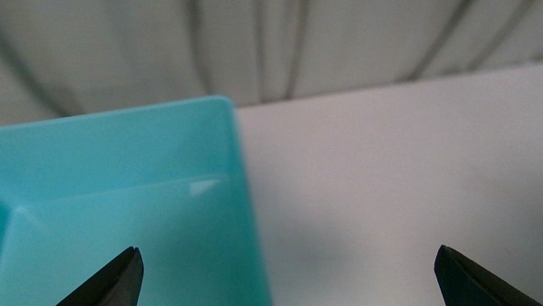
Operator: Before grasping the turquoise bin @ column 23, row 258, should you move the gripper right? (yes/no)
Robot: no
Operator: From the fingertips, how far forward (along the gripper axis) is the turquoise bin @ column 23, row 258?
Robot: Roughly 0.173 metres.
